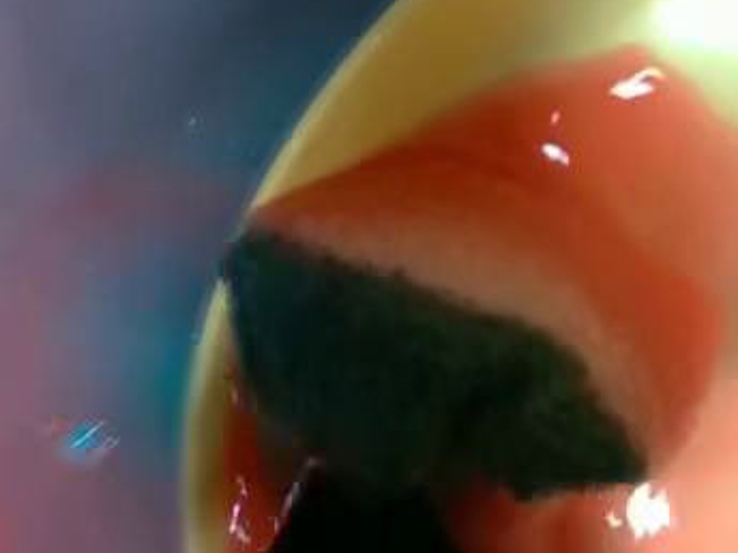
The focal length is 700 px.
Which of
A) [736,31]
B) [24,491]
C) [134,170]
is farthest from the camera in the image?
[24,491]

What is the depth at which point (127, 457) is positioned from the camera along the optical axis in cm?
11.8

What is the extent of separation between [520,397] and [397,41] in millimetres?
47

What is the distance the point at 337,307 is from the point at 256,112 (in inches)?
1.19

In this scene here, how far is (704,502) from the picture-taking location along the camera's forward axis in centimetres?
9.7

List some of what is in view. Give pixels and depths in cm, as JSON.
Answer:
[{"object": "dark sponge", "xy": [425, 380], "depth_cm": 8.5}]

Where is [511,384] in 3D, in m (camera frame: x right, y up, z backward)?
(0.018, -0.013, -0.087)

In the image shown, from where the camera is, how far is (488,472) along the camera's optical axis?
91mm

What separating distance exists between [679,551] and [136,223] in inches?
3.63

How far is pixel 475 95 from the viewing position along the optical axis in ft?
0.284

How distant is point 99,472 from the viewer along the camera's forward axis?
0.120 meters

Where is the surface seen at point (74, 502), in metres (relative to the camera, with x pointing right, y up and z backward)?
(-0.052, -0.040, -0.124)

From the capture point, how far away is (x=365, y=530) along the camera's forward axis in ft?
0.247

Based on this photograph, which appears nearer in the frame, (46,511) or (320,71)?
(320,71)

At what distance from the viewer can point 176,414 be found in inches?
4.46

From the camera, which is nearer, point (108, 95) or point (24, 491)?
point (108, 95)

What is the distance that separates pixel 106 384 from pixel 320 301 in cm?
4.9

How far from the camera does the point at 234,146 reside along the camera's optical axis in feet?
0.319
